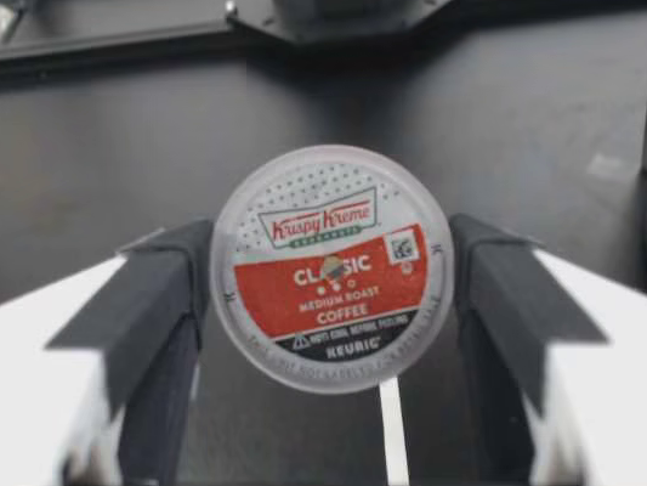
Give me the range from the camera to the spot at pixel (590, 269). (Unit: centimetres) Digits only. 41.7
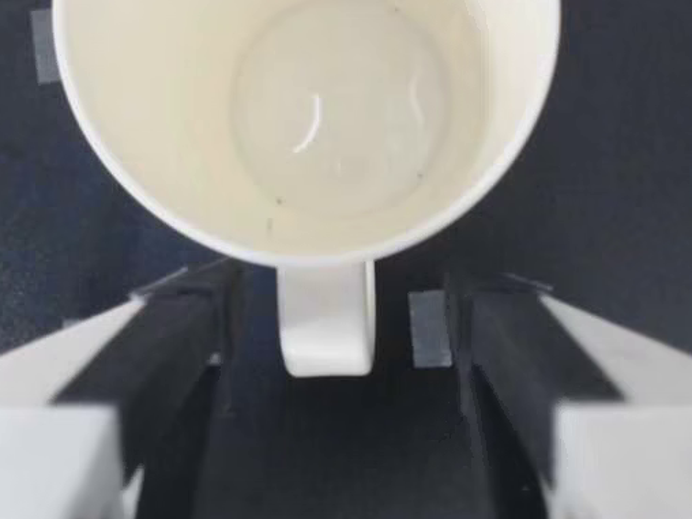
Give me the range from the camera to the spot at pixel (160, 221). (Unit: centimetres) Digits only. 22.4
